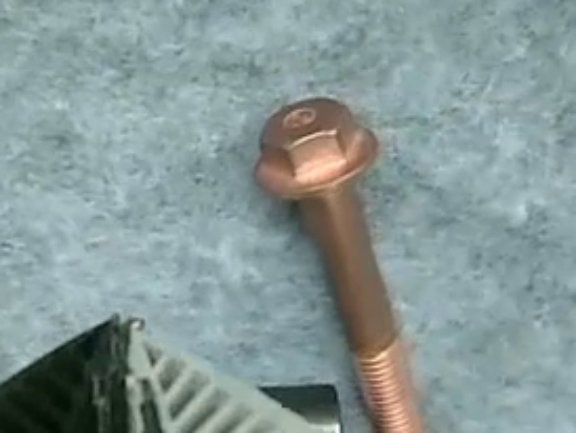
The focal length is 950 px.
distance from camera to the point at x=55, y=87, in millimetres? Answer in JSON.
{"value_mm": 158}
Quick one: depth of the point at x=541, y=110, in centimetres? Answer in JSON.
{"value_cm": 16.6}
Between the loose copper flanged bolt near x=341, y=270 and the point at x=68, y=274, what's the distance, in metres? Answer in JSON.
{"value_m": 0.051}
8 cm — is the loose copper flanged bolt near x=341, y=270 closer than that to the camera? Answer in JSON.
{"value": false}
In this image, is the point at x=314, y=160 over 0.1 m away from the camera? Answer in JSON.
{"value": true}
